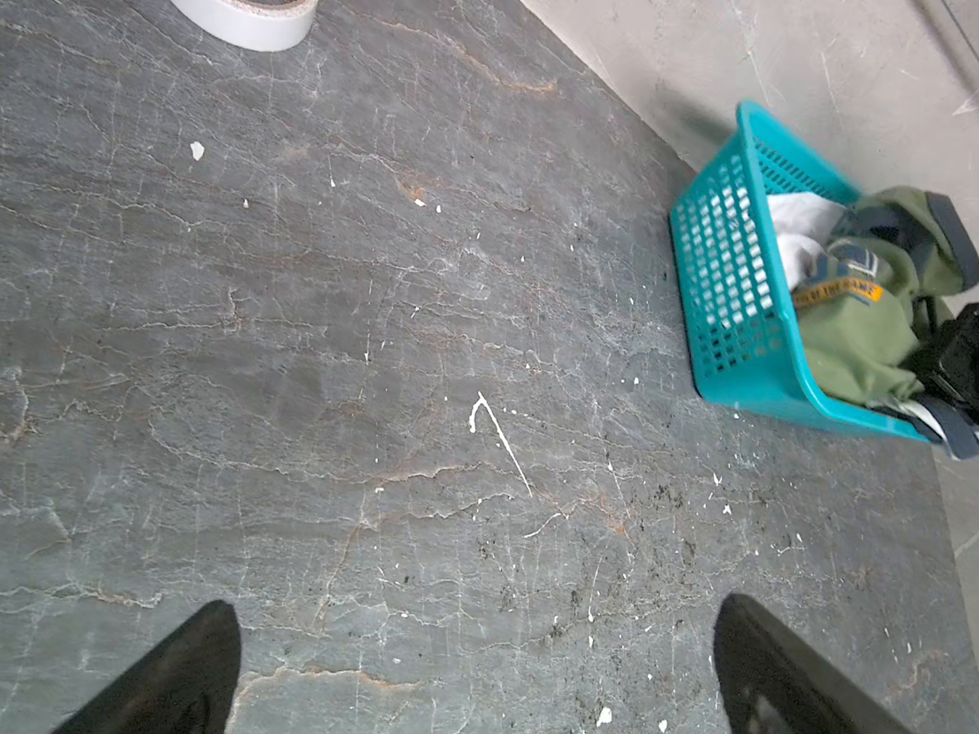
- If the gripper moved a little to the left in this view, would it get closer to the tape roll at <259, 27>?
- Yes
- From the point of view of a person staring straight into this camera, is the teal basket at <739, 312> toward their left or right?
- Left
